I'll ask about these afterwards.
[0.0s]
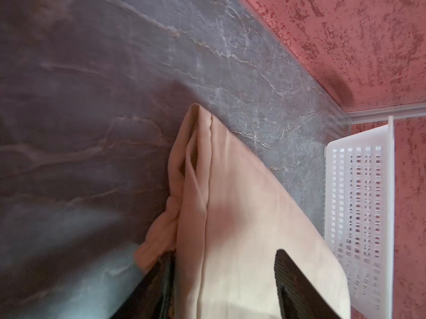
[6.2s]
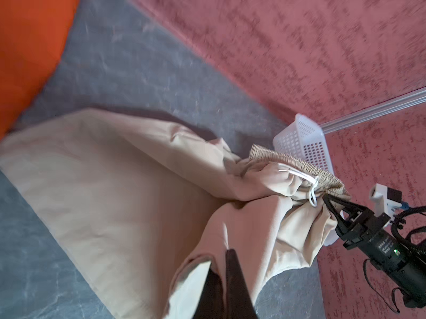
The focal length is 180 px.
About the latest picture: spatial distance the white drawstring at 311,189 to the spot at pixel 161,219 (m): 0.283
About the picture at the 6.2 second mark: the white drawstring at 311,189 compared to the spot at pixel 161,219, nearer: spot at pixel 161,219
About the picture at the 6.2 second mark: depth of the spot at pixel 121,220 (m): 0.242
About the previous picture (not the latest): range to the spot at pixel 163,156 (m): 0.121
